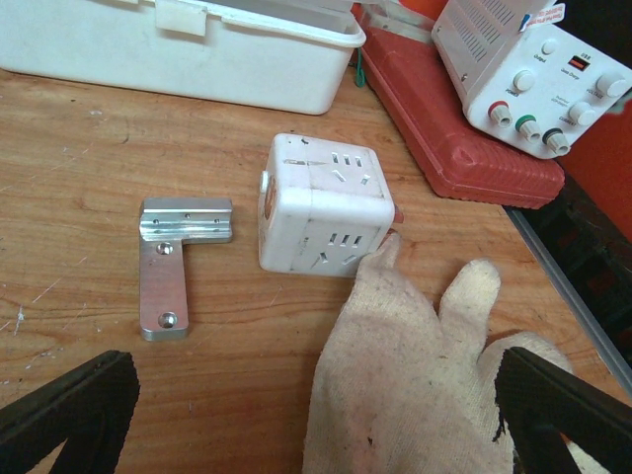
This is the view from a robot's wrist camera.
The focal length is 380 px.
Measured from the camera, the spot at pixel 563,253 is 31.3 cm away.
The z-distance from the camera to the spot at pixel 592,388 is 6.9 cm.
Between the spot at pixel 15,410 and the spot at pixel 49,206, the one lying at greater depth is the spot at pixel 49,206.
